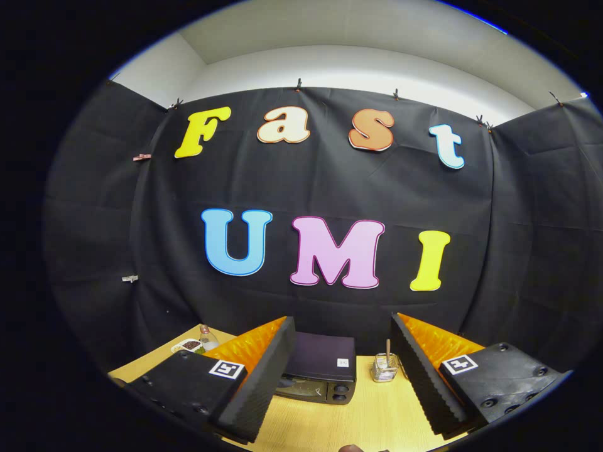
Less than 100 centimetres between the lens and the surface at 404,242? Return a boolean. True
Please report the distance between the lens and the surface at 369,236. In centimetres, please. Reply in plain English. The surface at 369,236 sits 69.1 centimetres from the camera.
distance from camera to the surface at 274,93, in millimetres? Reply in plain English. The distance from the camera to the surface at 274,93 is 755 millimetres.
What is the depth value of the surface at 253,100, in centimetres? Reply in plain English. Relative to the camera, the surface at 253,100 sits at a depth of 77.1 centimetres.
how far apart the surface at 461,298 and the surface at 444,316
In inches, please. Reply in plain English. The distance of the surface at 461,298 from the surface at 444,316 is about 4.9 inches.
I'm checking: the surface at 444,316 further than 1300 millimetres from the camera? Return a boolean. False
